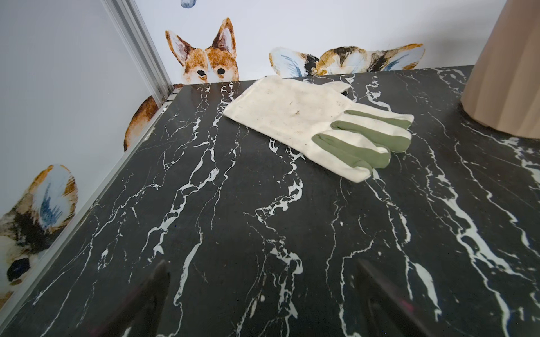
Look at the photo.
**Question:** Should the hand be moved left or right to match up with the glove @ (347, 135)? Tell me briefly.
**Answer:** right

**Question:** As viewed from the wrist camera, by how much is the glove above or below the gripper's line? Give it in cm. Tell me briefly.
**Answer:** Estimate: 1.0 cm up.

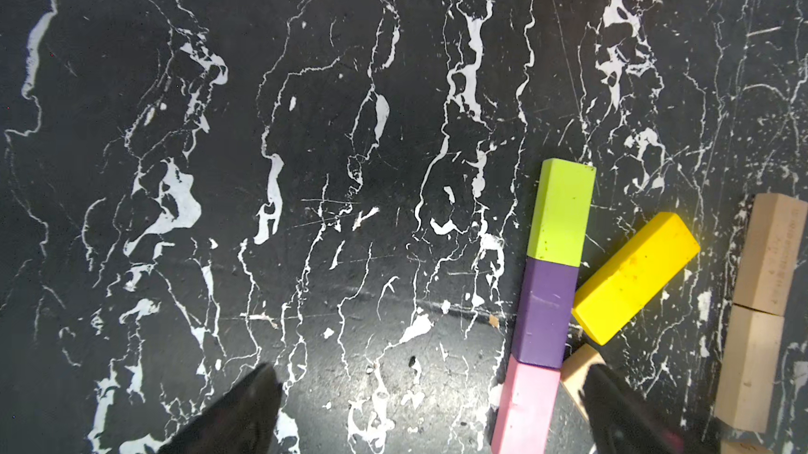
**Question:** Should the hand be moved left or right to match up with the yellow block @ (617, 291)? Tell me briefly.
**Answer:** right

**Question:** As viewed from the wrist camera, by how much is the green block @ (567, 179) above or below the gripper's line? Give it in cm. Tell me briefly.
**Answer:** Estimate: 1.3 cm up.

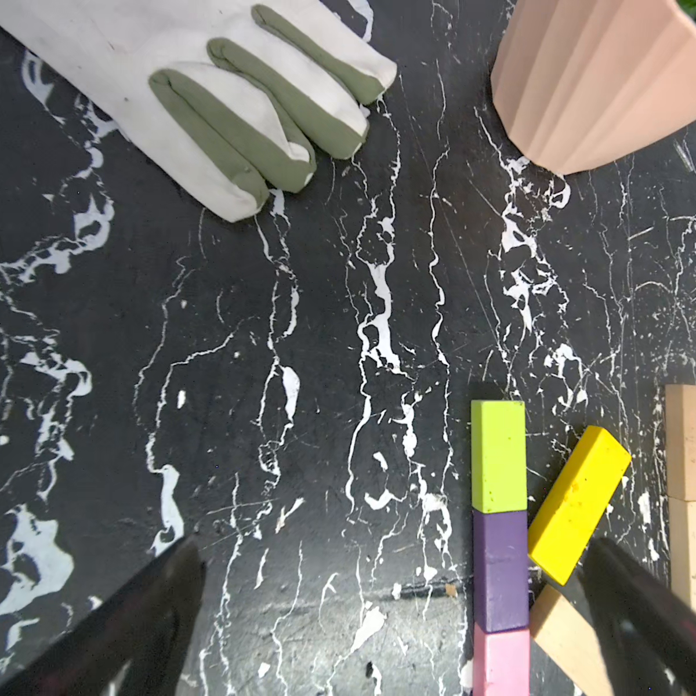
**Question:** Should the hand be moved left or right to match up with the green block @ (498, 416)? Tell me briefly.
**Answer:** right

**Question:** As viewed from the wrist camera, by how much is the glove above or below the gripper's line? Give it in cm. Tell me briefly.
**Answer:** Estimate: 11.0 cm up.

